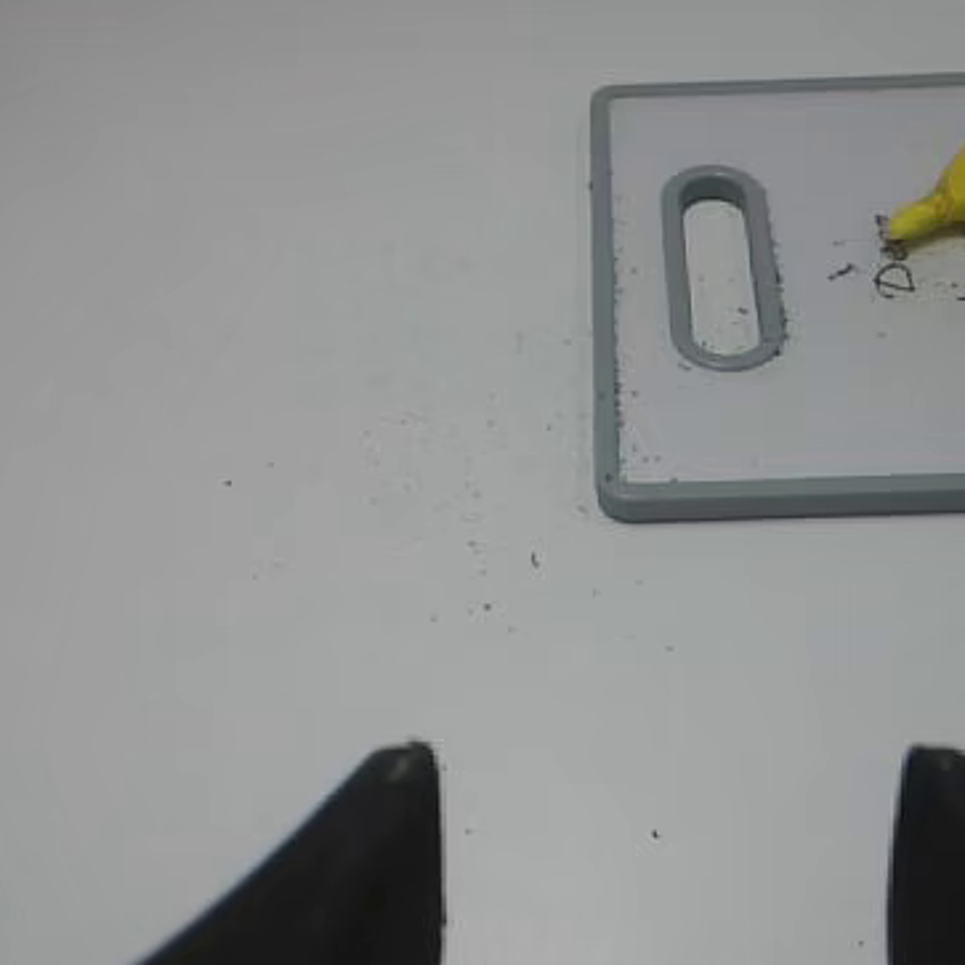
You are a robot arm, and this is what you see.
**How much reach is still needed along the approach axis to get level with the cutting board at (905, 389)?**
32.5 cm.

**Looking at the gripper, is the cutting board at (905, 389) off to its left or its right?**
Right.

